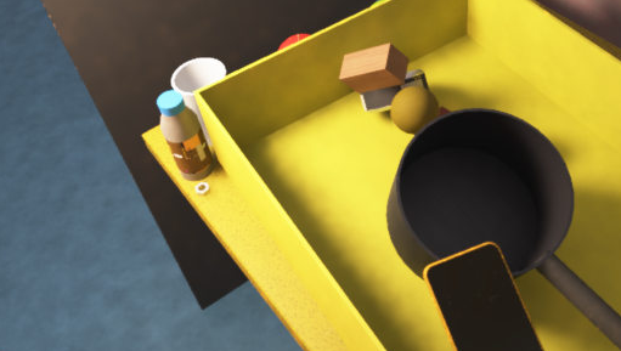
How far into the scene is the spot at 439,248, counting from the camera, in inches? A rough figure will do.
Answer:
29
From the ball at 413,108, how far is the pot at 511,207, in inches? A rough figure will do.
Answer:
6
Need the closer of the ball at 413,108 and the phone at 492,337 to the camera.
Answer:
phone
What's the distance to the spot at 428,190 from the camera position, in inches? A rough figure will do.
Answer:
30
